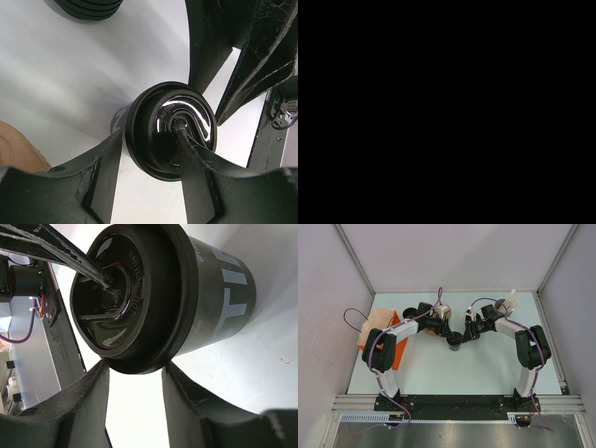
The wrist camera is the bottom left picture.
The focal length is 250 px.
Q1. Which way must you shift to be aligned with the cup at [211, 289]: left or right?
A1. right

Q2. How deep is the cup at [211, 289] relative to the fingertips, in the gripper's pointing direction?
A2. 1.6 cm

